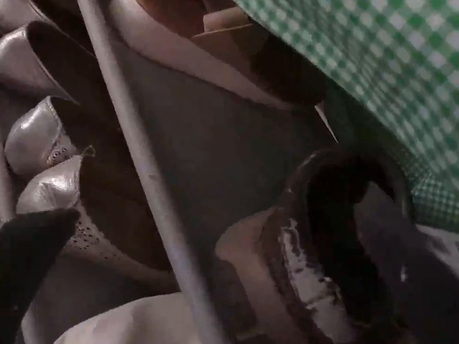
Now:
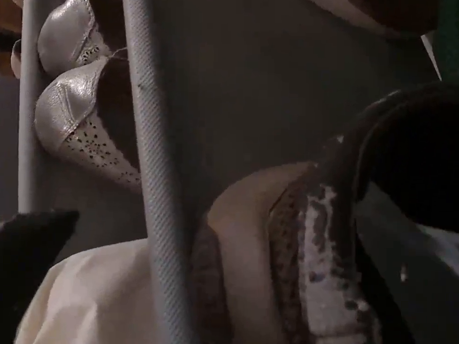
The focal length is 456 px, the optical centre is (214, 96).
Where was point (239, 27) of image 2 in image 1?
[192, 121]
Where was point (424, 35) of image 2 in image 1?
[317, 105]
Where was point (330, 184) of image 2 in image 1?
[293, 217]
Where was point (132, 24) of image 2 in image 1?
[130, 131]
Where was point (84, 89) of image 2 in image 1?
[67, 185]
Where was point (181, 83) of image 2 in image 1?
[169, 169]
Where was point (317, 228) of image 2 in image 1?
[292, 243]
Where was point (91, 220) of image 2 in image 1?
[78, 296]
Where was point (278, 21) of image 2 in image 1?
[215, 111]
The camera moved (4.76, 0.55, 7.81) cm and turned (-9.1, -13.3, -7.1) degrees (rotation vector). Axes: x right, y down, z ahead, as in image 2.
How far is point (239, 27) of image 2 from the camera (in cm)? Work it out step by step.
Same point in image 1: (192, 121)
Lens distortion: small
Corrected for the turn = (192, 121) rotated by (9.1, 13.3, 7.1) degrees = (300, 52)
Parallax in x = 300 - 239 = 61 px
Pixels from centre = 300 - 214 = 86 px
Depth = (focal length * move right - pixels from centre * move ahead) / parallax = (456 * 4.76 - 86 * 7.81) / 61 = (2170.56 - 671.66) / 61 = 1498.9 / 61 = 24.6 cm
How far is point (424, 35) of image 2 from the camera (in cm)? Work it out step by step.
Same point in image 1: (317, 105)
Lens distortion: too large to triangulate
Depth by eye ~ 35.0 cm
